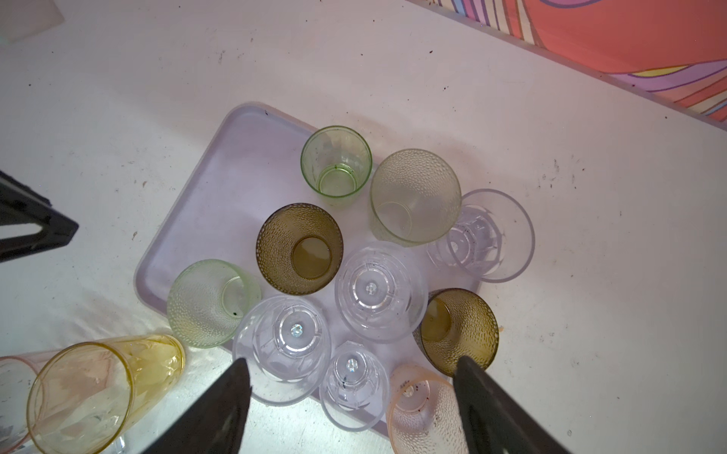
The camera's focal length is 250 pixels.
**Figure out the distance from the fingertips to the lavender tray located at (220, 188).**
12.2 inches

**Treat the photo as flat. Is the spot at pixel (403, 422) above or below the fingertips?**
below

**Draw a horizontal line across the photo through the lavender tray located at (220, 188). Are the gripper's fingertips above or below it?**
below

